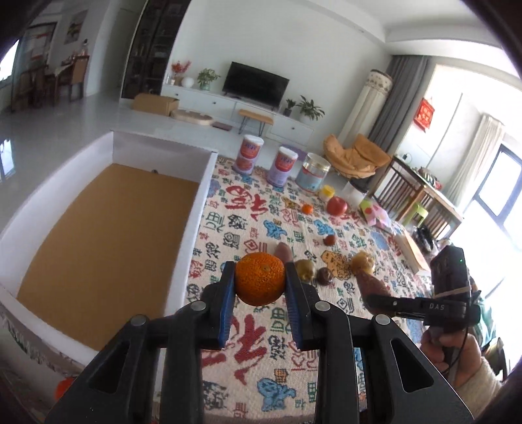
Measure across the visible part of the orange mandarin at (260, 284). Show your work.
Physical size ≈ 3.2 cm
Opposite edges: (260, 251), (260, 306)
Apparent size = 306 − 251 = 55 px
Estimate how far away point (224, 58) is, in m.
2.24
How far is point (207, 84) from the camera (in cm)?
243.9
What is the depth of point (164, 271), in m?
0.30
